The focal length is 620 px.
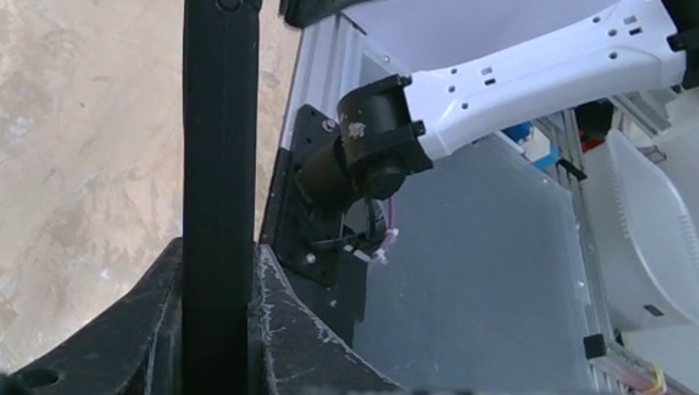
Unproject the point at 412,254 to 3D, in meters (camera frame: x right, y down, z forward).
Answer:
(0.064, 0.061, 0.699)

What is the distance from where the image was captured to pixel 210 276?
0.10 meters

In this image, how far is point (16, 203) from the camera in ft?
1.34

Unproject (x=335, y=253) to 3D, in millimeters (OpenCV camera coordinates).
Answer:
(-16, 53, 603)

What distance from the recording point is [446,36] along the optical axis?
2.714 feet

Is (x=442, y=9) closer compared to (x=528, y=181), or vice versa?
(x=442, y=9)

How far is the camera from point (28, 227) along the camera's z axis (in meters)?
0.41

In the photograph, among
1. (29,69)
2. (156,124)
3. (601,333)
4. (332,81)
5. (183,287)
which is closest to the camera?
(183,287)

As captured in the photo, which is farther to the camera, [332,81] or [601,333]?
[601,333]

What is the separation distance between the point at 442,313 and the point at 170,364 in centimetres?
62.0

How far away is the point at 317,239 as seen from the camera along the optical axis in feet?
1.92

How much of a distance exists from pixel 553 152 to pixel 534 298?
0.27 metres

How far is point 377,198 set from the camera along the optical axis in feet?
1.92

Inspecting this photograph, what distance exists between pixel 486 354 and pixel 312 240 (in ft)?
0.86

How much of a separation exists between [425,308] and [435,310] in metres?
0.01

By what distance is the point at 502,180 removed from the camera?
91.9 centimetres

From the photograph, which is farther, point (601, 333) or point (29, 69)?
point (601, 333)

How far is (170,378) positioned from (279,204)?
49.7 cm

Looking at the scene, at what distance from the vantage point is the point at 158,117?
20.96 inches

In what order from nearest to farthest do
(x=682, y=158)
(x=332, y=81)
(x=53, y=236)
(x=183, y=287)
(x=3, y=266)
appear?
1. (x=183, y=287)
2. (x=3, y=266)
3. (x=53, y=236)
4. (x=332, y=81)
5. (x=682, y=158)

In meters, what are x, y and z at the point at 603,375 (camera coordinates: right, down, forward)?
(0.322, 0.228, 0.873)

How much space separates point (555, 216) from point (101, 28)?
72.9cm

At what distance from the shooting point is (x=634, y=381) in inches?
35.02
